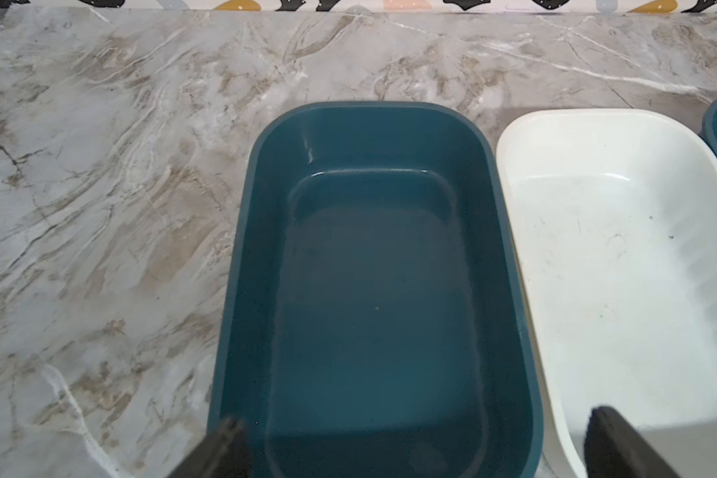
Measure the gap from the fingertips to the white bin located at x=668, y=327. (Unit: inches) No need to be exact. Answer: 11 in
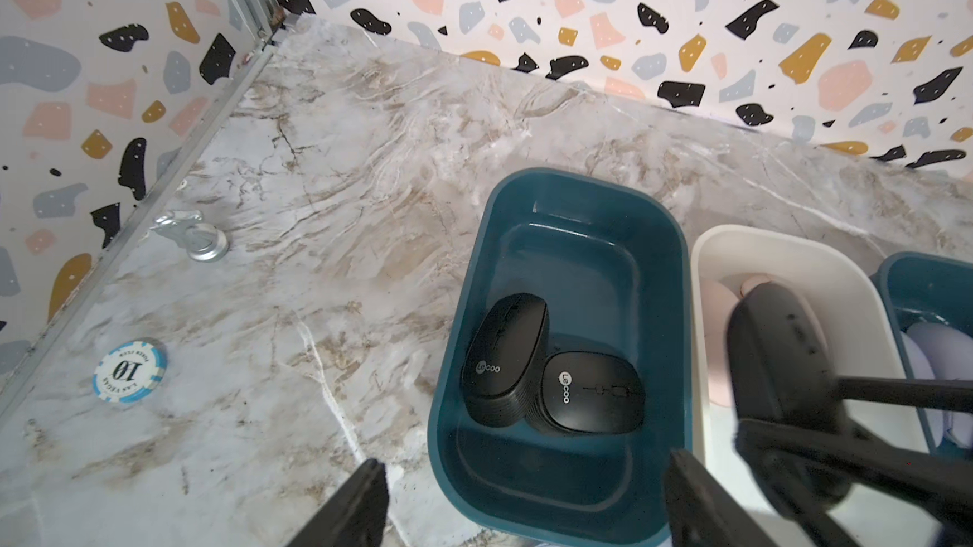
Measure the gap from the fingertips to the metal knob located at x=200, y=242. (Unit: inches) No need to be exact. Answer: 13 in
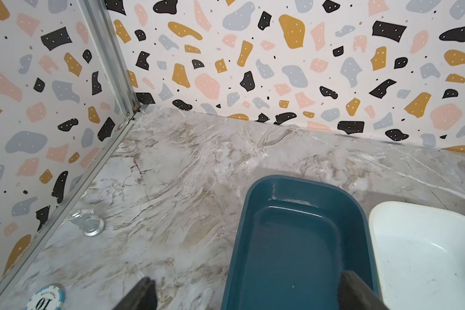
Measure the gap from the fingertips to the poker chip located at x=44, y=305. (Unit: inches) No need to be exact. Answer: 13 in
